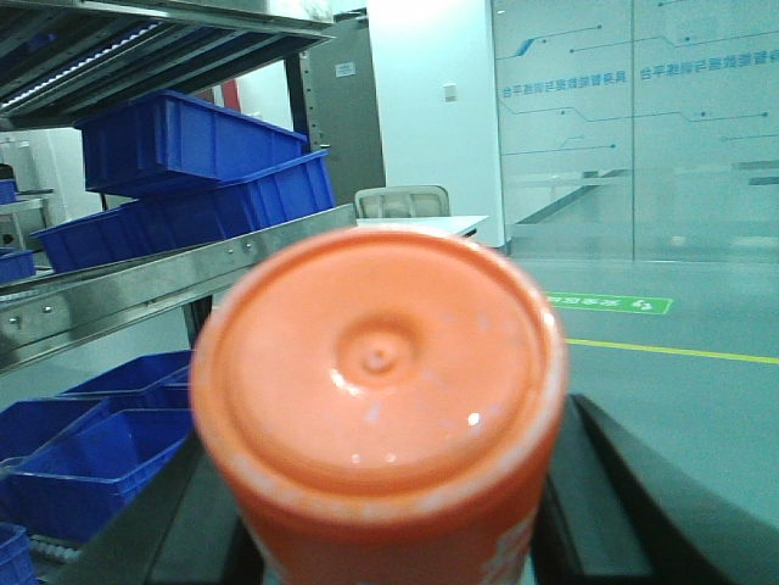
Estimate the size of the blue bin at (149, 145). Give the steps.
Real span ≈ 44.7 cm
Opposite edges: (85, 158), (266, 123)
Apparent span = √((266 − 85)² + (158 − 123)²) = 184 px
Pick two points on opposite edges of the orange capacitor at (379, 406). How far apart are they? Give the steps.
Real span ≈ 4.8 cm
Opposite edges: (192, 406), (561, 406)
Apparent span = 561 − 192 = 369 px
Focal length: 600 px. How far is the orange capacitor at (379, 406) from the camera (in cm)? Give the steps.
Depth = focal length × real span ÷ apparent span = 600 × 4.8 ÷ 369 = 7.8 cm
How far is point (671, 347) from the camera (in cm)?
264.7
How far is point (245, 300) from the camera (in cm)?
8.8
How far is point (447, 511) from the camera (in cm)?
7.1
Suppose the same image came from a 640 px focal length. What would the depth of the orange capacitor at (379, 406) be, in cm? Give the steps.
Depth = focal length × real span ÷ apparent span = 640 × 4.8 ÷ 369 = 8.3 cm
